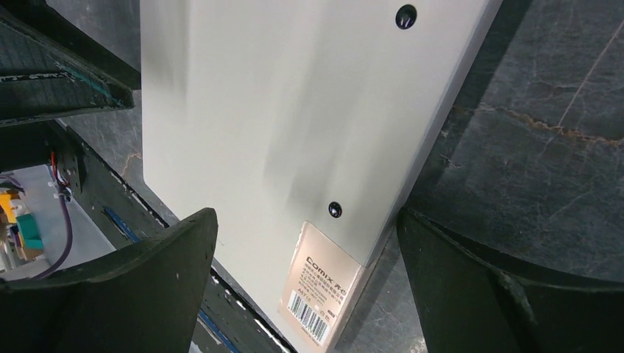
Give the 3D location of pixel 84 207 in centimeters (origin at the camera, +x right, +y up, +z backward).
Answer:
(-32.1, -4.2, -44.8)

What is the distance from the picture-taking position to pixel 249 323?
267mm

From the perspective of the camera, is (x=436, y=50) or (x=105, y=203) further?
(x=105, y=203)

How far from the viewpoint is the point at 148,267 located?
0.086 meters

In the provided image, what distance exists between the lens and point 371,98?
139 mm

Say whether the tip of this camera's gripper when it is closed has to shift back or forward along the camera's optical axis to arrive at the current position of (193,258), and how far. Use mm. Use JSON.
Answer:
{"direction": "back", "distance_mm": 32}

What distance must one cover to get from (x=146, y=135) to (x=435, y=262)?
265mm

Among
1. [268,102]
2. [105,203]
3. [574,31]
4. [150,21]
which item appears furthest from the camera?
[105,203]

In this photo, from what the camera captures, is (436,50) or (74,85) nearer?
(436,50)

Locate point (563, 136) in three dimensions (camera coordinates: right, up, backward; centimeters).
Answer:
(8.7, 1.4, -10.8)

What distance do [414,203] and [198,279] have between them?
9.9 centimetres

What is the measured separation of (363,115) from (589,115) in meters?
0.079

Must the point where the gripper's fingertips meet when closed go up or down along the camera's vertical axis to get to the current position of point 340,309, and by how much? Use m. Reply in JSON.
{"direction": "down", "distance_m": 0.057}

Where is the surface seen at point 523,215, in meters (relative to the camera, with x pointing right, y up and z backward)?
(0.082, -0.015, -0.122)

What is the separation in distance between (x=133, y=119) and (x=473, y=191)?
0.292 m

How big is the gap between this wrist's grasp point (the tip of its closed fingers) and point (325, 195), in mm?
23

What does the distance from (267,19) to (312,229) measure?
0.380 feet

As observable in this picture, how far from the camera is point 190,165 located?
0.250 metres

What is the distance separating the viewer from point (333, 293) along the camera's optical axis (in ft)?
0.584

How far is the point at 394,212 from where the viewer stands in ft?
0.484

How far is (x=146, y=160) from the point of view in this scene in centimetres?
29.5

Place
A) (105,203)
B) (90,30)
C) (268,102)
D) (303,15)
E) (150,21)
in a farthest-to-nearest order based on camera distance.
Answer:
(105,203), (90,30), (150,21), (268,102), (303,15)

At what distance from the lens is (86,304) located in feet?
0.206

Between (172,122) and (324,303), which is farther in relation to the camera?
(172,122)

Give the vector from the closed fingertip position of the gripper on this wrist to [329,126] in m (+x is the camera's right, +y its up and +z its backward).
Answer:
(0.011, 0.042, -0.008)

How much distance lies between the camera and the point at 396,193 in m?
0.141

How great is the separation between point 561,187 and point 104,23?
351 mm
